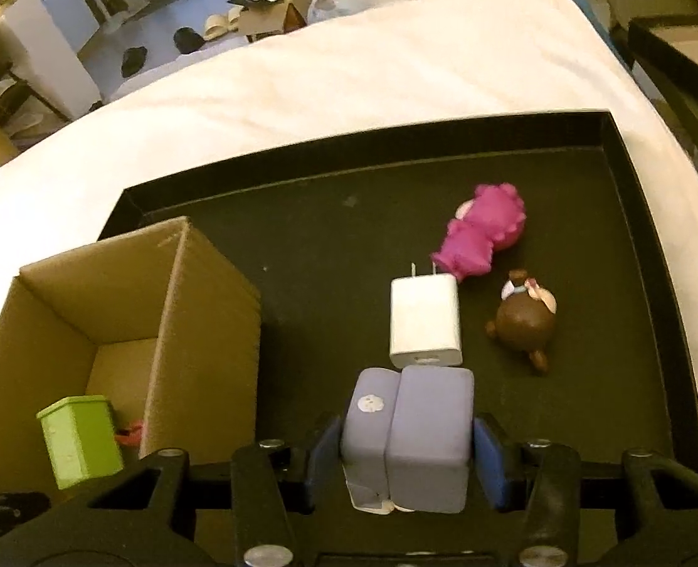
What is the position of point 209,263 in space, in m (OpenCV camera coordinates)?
(-0.070, -0.010, 0.228)

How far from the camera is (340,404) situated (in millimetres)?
251

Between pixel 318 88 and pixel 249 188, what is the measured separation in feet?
0.443

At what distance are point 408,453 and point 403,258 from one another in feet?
0.622

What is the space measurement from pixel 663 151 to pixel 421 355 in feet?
0.727

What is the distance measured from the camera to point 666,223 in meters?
0.236

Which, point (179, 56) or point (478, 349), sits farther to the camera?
point (179, 56)

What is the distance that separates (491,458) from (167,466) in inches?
2.69

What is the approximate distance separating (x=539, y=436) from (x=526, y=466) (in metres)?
0.143

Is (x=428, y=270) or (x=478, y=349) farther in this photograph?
(x=428, y=270)

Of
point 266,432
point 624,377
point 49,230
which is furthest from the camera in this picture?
point 49,230

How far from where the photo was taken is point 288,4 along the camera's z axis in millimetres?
1254

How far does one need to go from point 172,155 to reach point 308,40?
0.675 ft

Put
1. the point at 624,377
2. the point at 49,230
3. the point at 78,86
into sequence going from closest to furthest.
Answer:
the point at 624,377 → the point at 49,230 → the point at 78,86

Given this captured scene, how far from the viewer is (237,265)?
335 mm

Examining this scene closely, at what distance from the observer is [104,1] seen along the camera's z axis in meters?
2.383

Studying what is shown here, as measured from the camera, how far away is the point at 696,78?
0.308 metres

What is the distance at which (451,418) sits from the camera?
0.118m

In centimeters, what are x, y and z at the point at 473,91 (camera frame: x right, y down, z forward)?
(10.0, -16.2, 36.1)

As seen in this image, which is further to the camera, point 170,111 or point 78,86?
point 78,86

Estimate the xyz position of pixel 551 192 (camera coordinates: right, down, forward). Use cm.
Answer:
(13.2, -6.2, 28.5)

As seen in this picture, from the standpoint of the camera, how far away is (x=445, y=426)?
11.7 centimetres

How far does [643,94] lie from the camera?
0.302m
